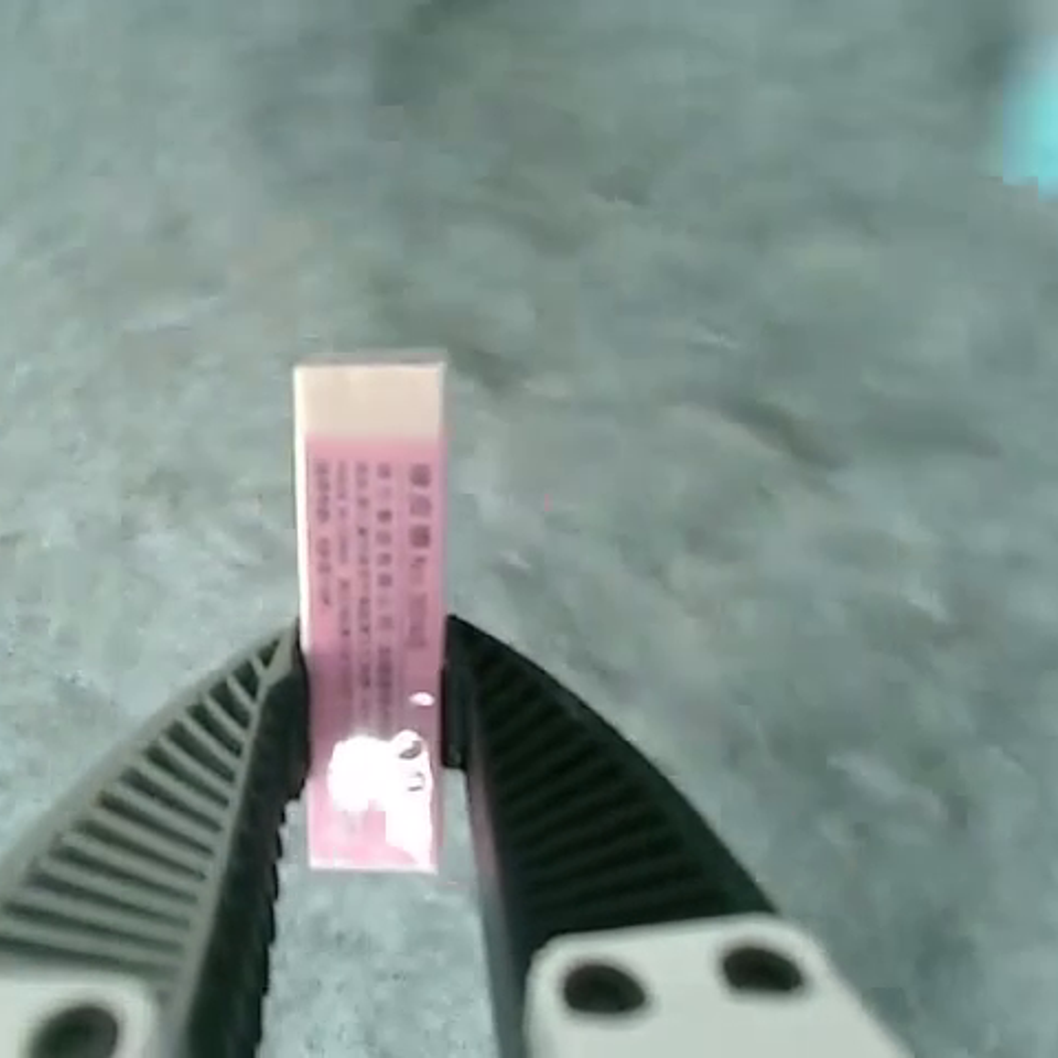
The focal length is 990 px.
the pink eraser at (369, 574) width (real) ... 2 centimetres
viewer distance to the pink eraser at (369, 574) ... 12 centimetres
